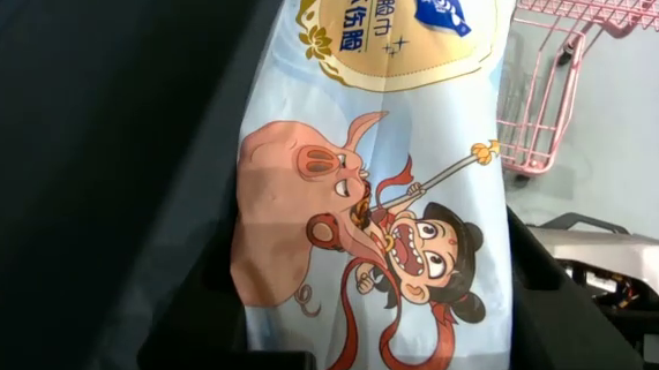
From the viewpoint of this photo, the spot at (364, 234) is 9 cm away.
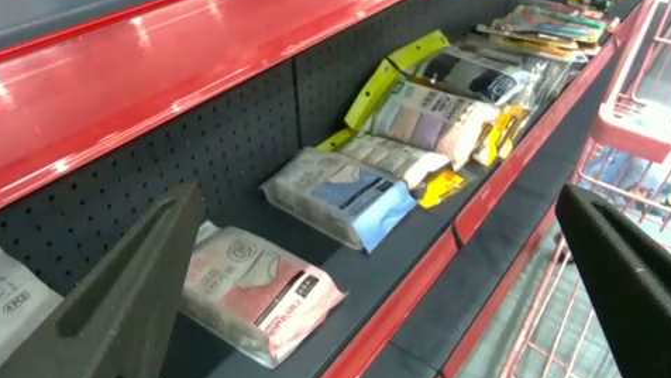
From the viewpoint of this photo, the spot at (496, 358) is 104 cm away.
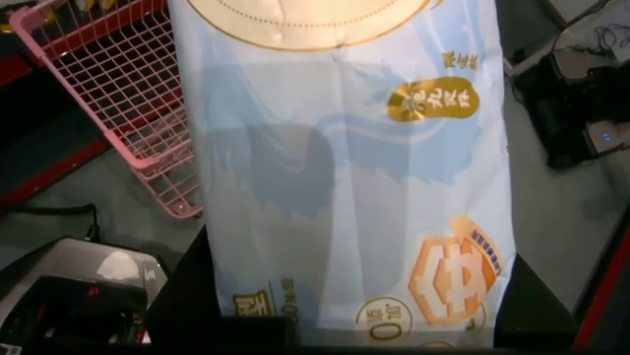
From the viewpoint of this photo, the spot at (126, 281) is 89 cm away.
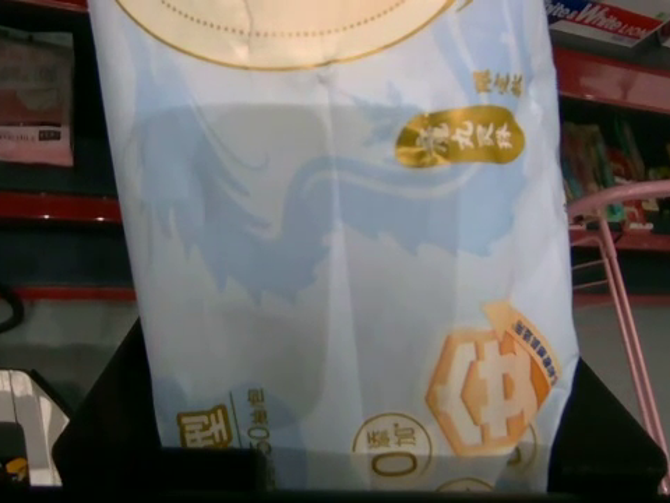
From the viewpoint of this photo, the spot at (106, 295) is 100 cm away.
